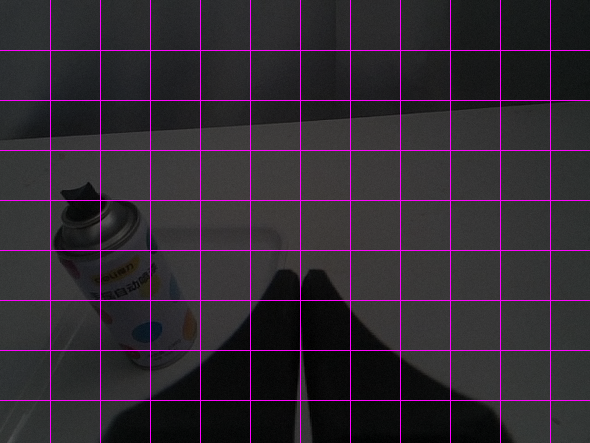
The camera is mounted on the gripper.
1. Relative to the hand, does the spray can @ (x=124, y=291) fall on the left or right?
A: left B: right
A
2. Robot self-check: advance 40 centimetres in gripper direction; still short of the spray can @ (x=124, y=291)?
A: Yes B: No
B
